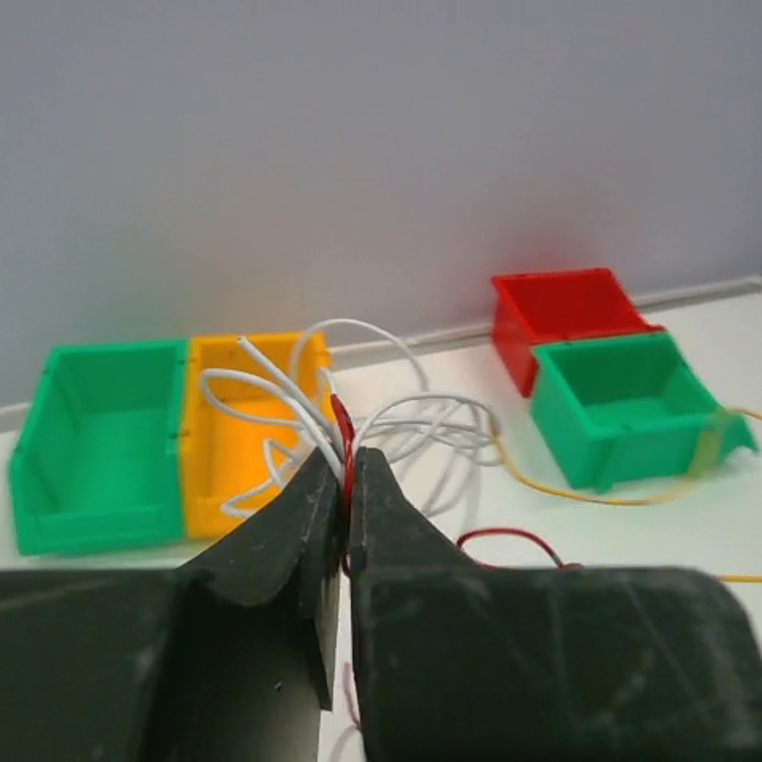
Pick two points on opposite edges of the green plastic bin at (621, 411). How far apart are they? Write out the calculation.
Actual size ≈ 16.4 cm
Opposite edges: (539, 425), (705, 389)
Size in the image = √((705 - 539)² + (425 - 389)²) = 170 px
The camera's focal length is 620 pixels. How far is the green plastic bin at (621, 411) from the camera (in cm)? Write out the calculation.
Depth = focal length · actual size / size in the image = 620 · 16.4 / 170 = 59.8 cm
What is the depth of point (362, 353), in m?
0.693
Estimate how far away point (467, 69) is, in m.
0.537
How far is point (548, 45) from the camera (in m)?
0.545
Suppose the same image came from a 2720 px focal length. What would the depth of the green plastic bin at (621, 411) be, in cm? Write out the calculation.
Depth = focal length · actual size / size in the image = 2720 · 16.4 / 170 = 262.4 cm
